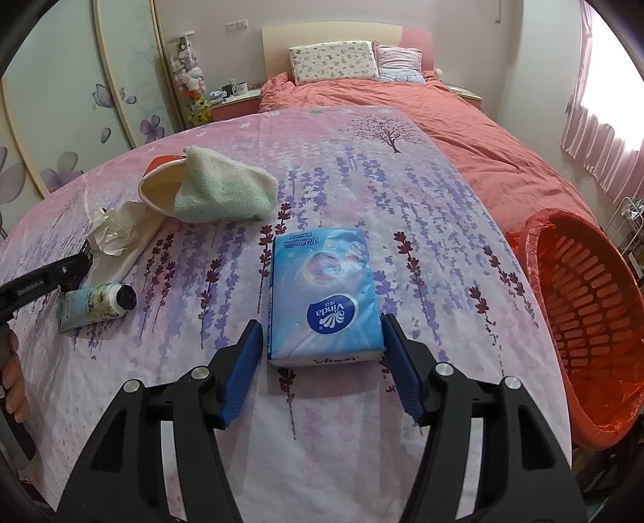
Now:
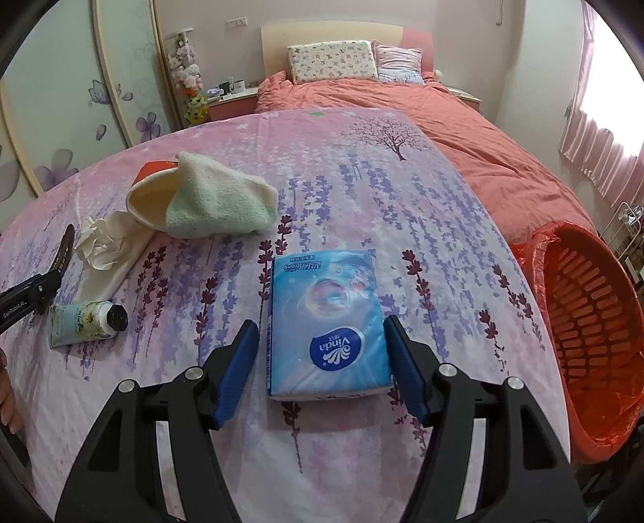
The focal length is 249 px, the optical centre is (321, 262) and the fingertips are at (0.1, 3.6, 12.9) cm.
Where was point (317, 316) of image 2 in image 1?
[313, 285]
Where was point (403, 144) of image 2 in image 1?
[398, 138]
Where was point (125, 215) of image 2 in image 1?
[135, 204]
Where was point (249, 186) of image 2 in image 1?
[251, 175]
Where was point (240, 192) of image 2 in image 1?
[243, 179]
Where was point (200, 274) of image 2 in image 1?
[205, 256]
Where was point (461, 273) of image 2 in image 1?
[451, 252]
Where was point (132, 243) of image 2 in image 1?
[141, 232]
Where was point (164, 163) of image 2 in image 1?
[173, 156]
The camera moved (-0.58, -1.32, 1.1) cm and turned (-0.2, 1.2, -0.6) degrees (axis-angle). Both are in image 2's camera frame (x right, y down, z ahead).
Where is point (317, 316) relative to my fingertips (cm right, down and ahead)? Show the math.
In image 1: (313, 285)
Lens distortion: small
Corrected for the turn = (313, 285) rotated by (0.2, -1.2, 0.6) degrees = (308, 284)
Disparity in y = 284 - 316 = -32 px
Pixels from centre = 284 - 262 = 22 px
Depth = (focal length * move down - pixels from centre * move ahead) / disparity = (249 * (-1.32) - 22 * 1.1) / (-32) = (-328.68 - 24.2) / (-32) = -352.88 / (-32) = 11.0 cm
Right of the camera = (x - centre x) * depth / focal length = (317 - 321) * 11.0 / 249 = -0.2 cm
Down from the camera = (y - centre y) * depth / focal length = (316 - 262) * 11.0 / 249 = 2.4 cm
Offset = (right, down, depth) - fingertips = (-0.2, 2.4, 11.0) - (0.1, 3.6, 12.9) = (-0.3, -1.2, -1.9) cm
Would the fingertips close on that exact spot? maybe
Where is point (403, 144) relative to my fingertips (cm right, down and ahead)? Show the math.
In image 1: (398, 138)
Lens distortion: too large to triangulate
Estimated depth: about 25.3 cm
Right of the camera: about 9.4 cm
Down from the camera: about -13.6 cm
Offset = (right, down, depth) - fingertips = (9.4, -13.6, 25.3) - (0.1, 3.6, 12.9) = (9.3, -17.2, 12.4) cm
Would the fingertips close on that exact spot? no
